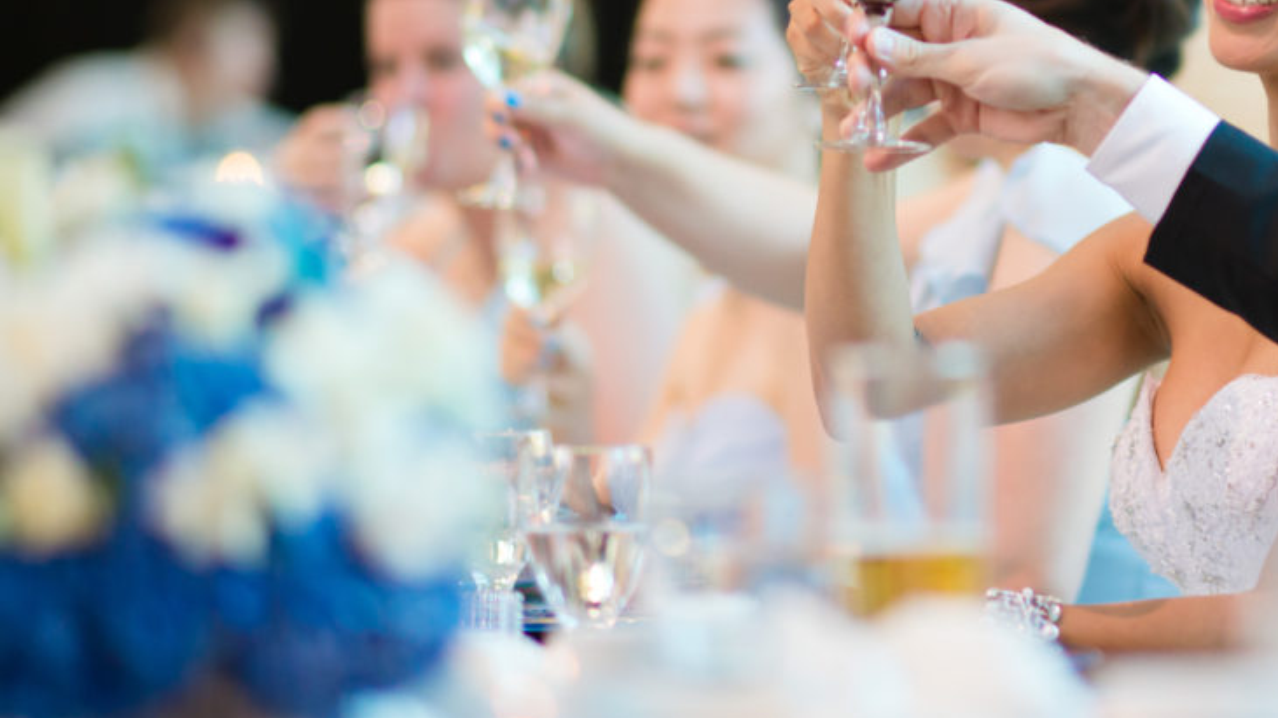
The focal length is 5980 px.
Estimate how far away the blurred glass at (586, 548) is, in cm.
294.4
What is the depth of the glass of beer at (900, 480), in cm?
260.6
